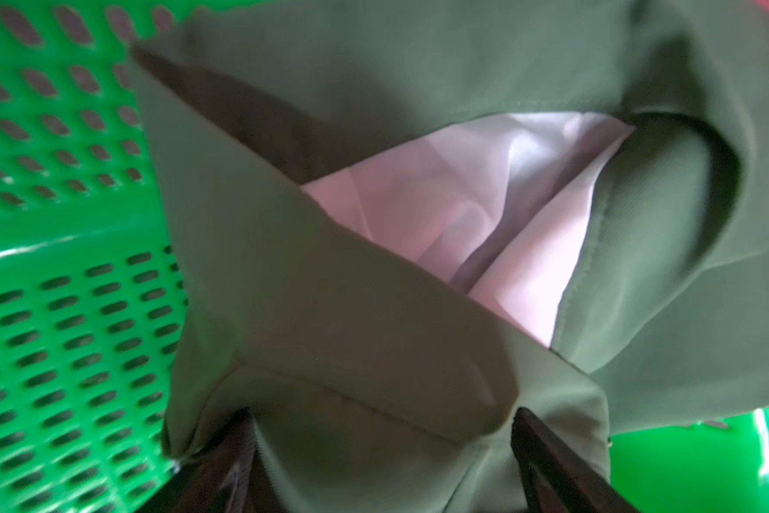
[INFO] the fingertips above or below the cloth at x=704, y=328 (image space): below
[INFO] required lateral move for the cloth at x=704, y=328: right
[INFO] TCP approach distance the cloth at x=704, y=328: 2.9 cm
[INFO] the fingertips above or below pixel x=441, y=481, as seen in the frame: above
